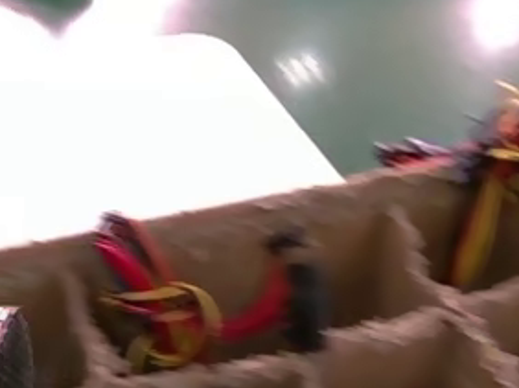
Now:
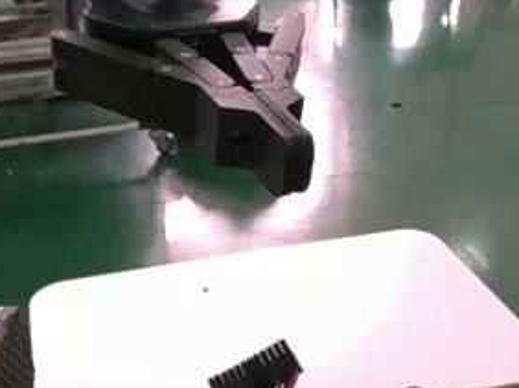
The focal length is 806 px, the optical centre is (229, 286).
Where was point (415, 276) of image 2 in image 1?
[200, 88]
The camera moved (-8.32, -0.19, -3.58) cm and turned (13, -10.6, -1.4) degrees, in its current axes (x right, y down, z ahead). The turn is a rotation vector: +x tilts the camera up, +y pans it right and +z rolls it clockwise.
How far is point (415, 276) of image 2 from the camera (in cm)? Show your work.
Same point in image 1: (200, 88)
Lens distortion: small
Corrected for the turn = (200, 88) rotated by (-13, 10.6, 1.4) degrees = (352, 275)
Parallax in x = 352 - 415 = -63 px
Pixels from centre = 352 - 229 = 123 px
Depth = (focal length * move right - pixels from centre * move ahead) / parallax = (806 * (-8.32) - 123 * (-3.58)) / (-63) = (-6705.92 - (-440.34)) / (-63) = -6265.58 / (-63) = 99.5 cm
